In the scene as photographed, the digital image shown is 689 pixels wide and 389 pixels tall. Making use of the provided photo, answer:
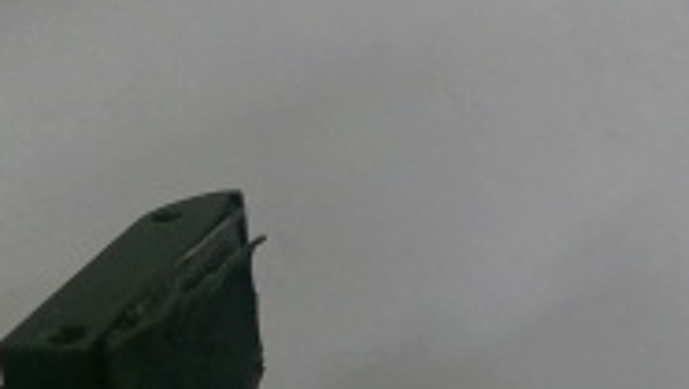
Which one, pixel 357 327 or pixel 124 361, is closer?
pixel 124 361

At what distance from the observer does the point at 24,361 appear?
0.238 feet

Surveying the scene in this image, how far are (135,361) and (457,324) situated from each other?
2.97 inches

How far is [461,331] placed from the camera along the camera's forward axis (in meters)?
0.14

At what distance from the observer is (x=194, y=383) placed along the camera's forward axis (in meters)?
0.09

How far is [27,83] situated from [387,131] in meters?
0.07

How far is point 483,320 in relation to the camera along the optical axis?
0.459 feet

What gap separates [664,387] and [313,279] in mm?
65

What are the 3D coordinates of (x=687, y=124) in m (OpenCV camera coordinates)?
(0.074, -0.016, 0.166)

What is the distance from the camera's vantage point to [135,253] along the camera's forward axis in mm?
88

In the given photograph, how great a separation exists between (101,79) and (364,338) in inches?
2.90

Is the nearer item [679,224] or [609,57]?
[679,224]

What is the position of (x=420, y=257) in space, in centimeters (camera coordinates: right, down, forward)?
(1.4, 1.2, 14.7)

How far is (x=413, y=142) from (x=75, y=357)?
100 millimetres

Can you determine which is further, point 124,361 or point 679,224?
point 679,224

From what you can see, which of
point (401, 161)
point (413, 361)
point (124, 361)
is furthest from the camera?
point (401, 161)

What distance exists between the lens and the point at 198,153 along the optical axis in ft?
0.52

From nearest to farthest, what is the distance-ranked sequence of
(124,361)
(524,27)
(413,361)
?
(124,361) → (413,361) → (524,27)

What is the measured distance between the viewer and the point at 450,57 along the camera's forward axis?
6.85 inches

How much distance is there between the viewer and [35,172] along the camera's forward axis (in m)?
0.15

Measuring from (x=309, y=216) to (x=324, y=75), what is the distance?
0.112ft

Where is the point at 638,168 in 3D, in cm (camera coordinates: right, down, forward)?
(6.1, -0.6, 15.9)

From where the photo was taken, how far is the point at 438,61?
0.567ft
